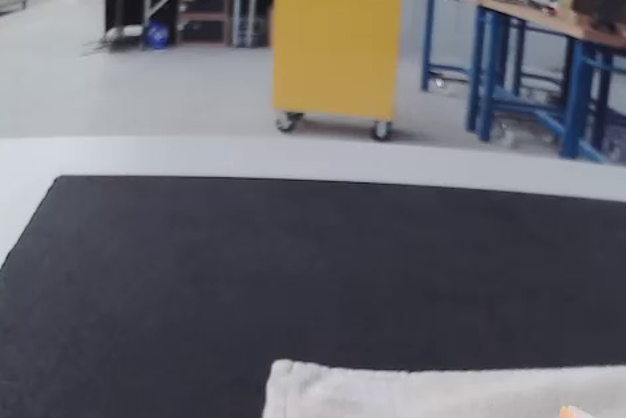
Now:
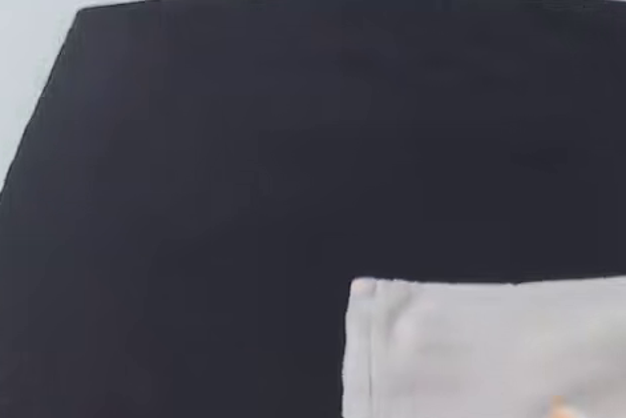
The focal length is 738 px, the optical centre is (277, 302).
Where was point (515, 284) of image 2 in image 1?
[409, 371]
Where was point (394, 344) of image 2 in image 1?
[306, 403]
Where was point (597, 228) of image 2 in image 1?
[487, 338]
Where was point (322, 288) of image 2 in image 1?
[248, 367]
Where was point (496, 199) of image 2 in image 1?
[399, 319]
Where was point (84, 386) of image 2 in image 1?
[47, 415]
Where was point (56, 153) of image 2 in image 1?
[34, 269]
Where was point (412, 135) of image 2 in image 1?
[331, 277]
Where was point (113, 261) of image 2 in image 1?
[78, 340]
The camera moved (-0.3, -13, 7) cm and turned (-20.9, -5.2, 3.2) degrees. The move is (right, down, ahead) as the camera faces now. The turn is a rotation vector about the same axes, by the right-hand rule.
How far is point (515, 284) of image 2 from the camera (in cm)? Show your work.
Match in image 1: (409, 371)
Lens distortion: too large to triangulate
Depth ≈ 41.0 cm
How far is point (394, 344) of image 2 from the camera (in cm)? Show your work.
Match in image 1: (306, 403)
Lens distortion: small
Corrected for the turn = (306, 403) rotated by (20.9, 5.2, -3.2) degrees = (373, 126)
Shift in y = 126 − 344 = -218 px
Pixels from centre = 126 − 302 = -176 px
Depth = (focal length × move down − pixels from centre × move ahead) / shift = (738 × (-13) − (-176) × 7) / (-218) = (-9594 − (-1232)) / (-218) = -8362 / (-218) = 38.4 cm
